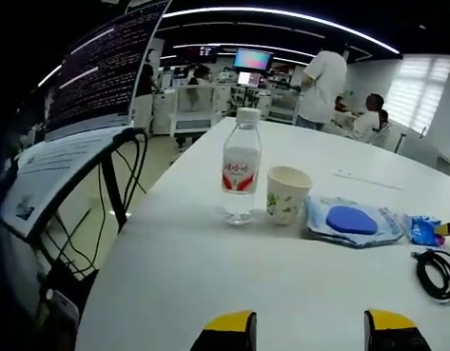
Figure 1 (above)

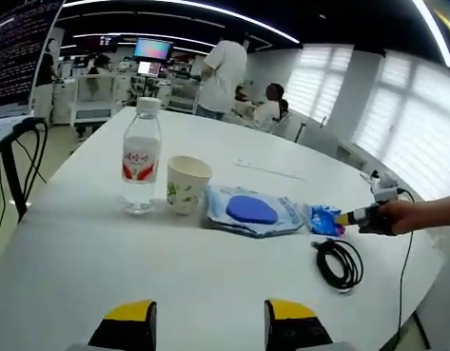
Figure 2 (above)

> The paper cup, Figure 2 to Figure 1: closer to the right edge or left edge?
right edge
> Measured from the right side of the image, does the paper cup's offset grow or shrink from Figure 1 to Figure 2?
grow
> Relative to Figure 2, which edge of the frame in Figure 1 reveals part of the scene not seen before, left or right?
left
